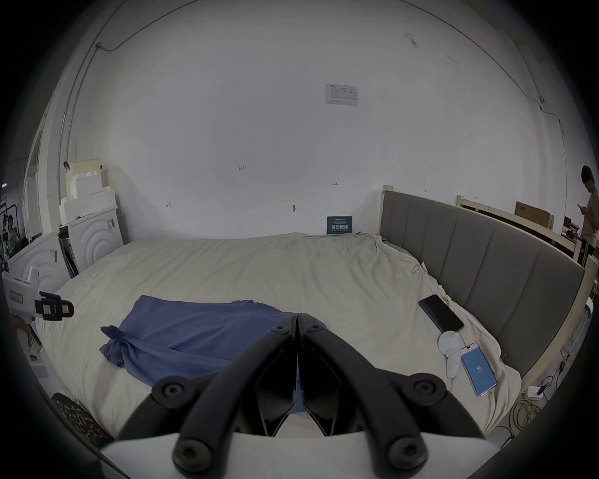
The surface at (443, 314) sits 38.8 cm from the camera.
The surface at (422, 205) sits 64.7 cm from the camera.
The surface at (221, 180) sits 108.3 cm from the camera.
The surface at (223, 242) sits 107.7 cm from the camera.
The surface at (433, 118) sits 91.1 cm from the camera.
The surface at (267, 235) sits 121.6 cm from the camera.
